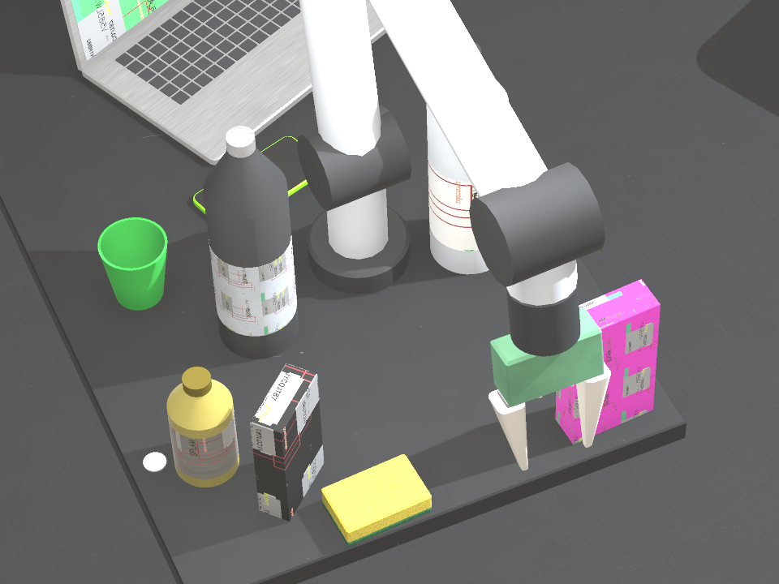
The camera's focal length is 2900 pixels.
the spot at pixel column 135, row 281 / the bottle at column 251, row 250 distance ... 0.6 feet.
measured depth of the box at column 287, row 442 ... 9.7 feet.
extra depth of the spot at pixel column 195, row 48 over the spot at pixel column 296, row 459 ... 1.6 feet.
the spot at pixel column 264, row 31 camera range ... 11.4 feet.
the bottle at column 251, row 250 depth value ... 10.0 feet.
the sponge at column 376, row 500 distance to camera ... 9.9 feet.
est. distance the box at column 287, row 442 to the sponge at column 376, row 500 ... 0.4 feet.
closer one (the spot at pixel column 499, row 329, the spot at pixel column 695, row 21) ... The spot at pixel column 499, row 329.
